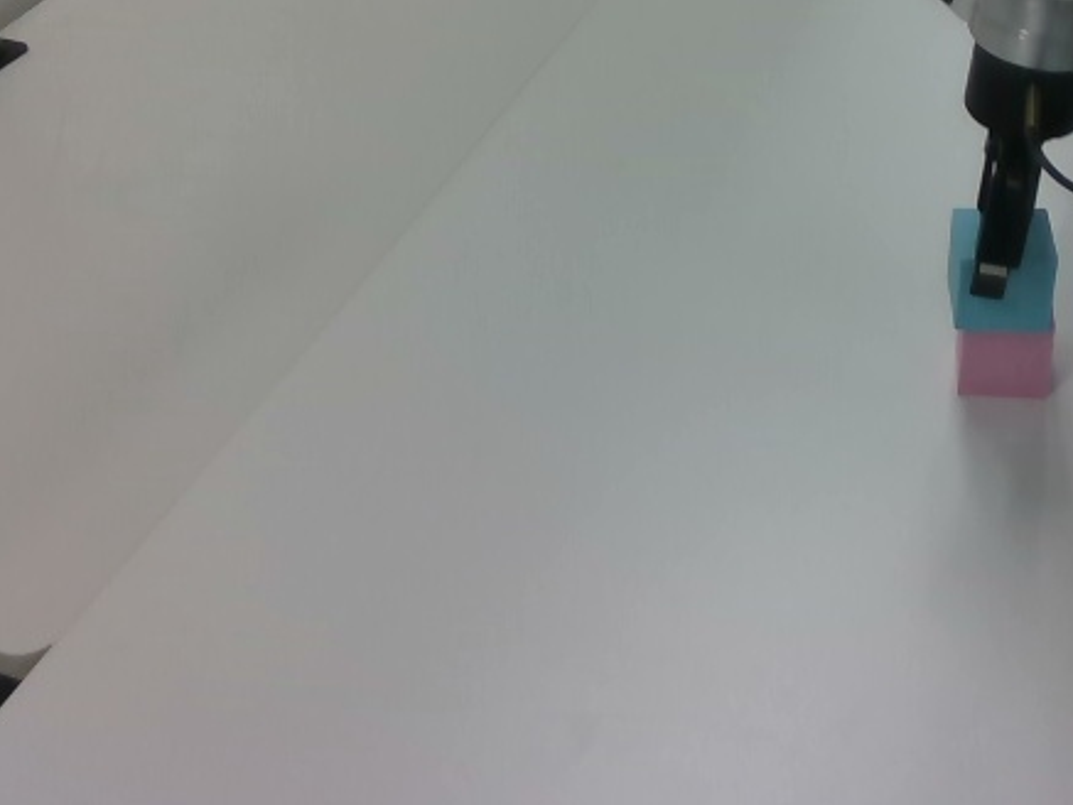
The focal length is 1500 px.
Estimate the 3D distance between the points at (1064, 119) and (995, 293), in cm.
12.4
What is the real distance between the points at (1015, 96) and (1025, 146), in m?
0.034
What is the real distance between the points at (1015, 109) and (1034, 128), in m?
0.018
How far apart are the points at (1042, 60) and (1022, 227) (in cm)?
10.3
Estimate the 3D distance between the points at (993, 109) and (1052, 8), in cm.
8.3
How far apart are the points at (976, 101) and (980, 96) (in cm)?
0.6
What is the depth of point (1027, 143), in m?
0.894
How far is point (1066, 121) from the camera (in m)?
0.889
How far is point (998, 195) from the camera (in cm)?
88.4
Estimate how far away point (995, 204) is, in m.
0.888
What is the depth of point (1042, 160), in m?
0.922
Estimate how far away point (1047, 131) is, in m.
0.889
